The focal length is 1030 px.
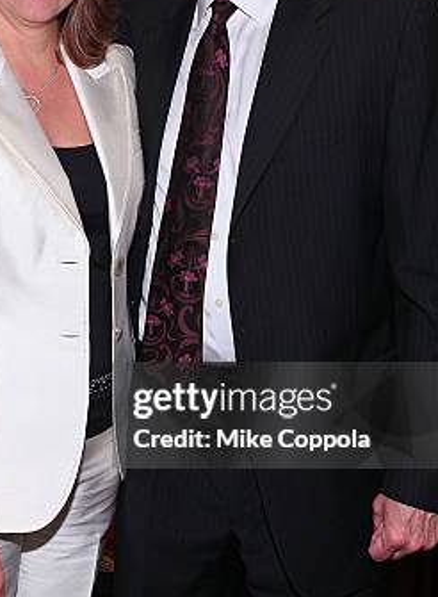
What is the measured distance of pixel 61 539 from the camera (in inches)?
67.2

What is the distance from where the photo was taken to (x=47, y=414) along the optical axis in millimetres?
1528

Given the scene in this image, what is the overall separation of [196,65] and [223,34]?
0.07 metres

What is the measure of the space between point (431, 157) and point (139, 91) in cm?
53

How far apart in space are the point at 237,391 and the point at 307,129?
0.42m

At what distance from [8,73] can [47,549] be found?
77 cm

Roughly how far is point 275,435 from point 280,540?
161 mm

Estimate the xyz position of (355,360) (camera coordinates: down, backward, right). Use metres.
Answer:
(0.10, -1.65, 0.21)

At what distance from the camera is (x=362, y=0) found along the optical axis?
1.59 m

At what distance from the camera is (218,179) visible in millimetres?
1627

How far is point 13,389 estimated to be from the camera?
1.50 m

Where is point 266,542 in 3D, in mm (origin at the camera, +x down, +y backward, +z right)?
(385, -1668, 74)

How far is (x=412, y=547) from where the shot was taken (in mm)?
1634

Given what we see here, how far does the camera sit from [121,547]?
1775 mm

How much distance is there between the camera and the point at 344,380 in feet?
5.42

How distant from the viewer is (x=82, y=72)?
1695 millimetres

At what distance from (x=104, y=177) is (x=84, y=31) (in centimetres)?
29

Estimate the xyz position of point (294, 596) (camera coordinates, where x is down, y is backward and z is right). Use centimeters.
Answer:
(47, -167, 12)
